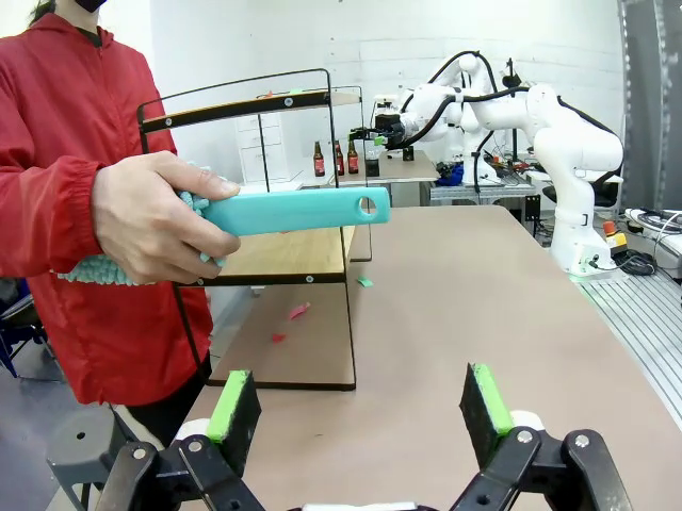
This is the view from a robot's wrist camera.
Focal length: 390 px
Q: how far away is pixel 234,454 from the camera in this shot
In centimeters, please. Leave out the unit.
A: 10.7
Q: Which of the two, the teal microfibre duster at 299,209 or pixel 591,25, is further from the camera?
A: pixel 591,25
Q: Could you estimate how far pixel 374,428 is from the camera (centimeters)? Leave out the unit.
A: 39.9
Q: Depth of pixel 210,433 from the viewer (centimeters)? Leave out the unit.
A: 10.1
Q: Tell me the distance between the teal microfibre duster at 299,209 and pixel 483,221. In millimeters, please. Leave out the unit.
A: 825
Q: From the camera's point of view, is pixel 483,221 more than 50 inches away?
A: no
